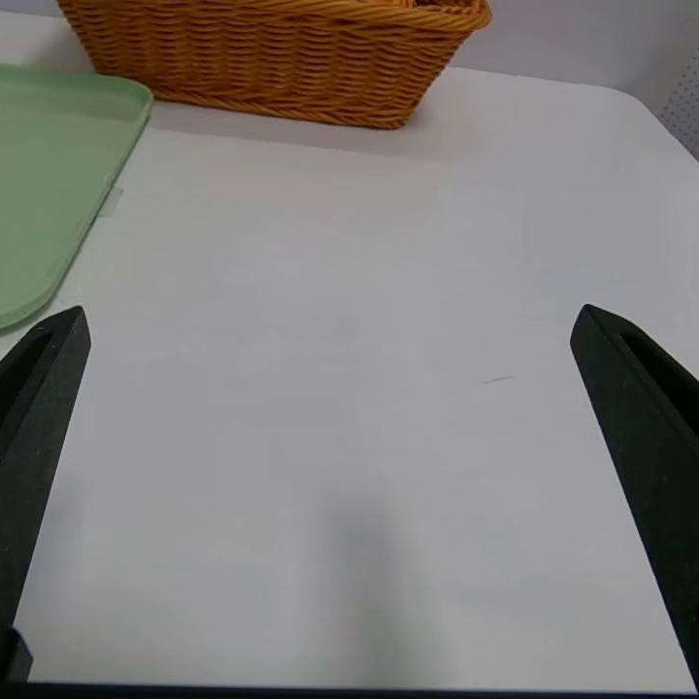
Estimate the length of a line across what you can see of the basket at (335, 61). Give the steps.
Actual size ≈ 24.3 cm
Edge pixels: (93, 64), (446, 64)
Size in pixels = 446 − 93 = 353 px
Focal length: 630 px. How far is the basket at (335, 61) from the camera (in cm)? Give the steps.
Distance from the camera = focal length × actual size ÷ size in pixels = 630 × 24.3 ÷ 353 = 43.4 cm
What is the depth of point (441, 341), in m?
0.285
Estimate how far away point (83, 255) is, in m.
0.304
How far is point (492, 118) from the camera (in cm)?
52.0
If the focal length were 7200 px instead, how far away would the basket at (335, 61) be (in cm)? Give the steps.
Distance from the camera = focal length × actual size ÷ size in pixels = 7200 × 24.3 ÷ 353 = 495.6 cm
